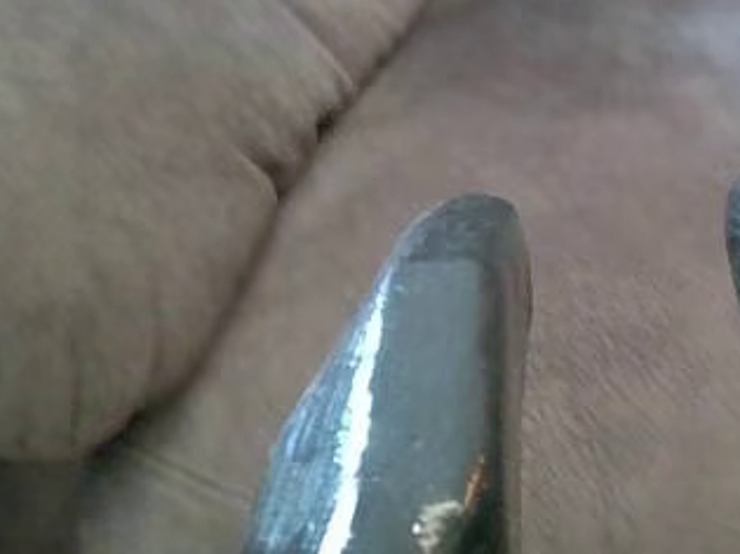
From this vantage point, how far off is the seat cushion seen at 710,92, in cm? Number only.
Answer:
42
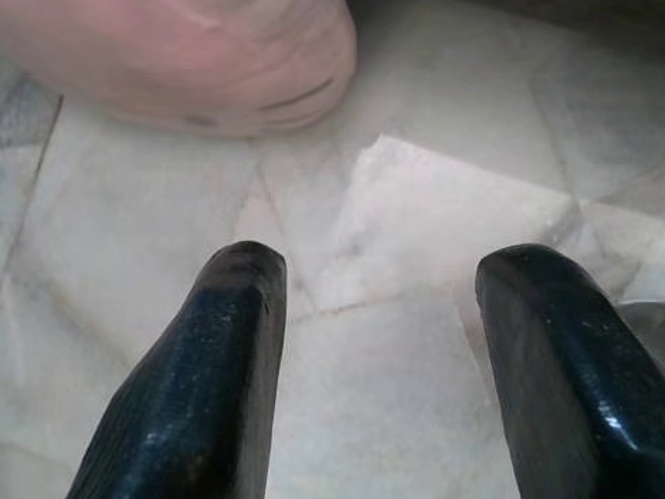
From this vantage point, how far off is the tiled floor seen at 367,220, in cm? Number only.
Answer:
66
